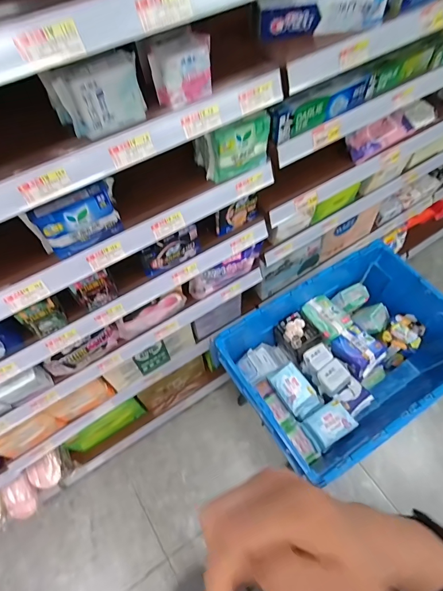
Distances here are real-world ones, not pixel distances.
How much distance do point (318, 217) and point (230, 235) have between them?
0.33m

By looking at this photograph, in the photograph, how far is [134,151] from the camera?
50.9 cm

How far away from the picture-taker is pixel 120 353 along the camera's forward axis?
3.068 feet

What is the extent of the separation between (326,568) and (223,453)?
1.38 metres

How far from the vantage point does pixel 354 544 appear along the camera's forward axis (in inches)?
8.20

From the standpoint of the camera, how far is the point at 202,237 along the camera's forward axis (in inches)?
33.20

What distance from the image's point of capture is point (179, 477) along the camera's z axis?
1.44 metres

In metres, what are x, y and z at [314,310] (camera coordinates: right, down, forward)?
(0.274, 0.045, 1.043)

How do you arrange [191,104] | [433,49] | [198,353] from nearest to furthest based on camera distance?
1. [191,104]
2. [433,49]
3. [198,353]

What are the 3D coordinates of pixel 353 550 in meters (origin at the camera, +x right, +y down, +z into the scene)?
(0.076, 0.147, 0.205)

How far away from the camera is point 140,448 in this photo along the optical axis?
57.88 inches

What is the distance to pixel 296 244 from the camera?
1.09 meters

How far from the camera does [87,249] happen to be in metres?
0.61

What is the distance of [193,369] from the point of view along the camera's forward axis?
1421 mm

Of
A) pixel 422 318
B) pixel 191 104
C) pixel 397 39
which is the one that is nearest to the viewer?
pixel 191 104

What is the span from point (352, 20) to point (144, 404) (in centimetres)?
127.4

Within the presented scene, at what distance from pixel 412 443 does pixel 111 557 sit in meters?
1.26

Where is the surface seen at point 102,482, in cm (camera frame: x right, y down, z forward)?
(-48.4, 76.0, 144.6)

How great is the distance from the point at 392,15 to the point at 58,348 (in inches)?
35.91

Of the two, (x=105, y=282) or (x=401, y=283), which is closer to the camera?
(x=105, y=282)

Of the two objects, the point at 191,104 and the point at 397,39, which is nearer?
the point at 191,104

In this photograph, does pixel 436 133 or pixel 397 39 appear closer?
pixel 397 39

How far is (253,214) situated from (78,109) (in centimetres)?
47.3
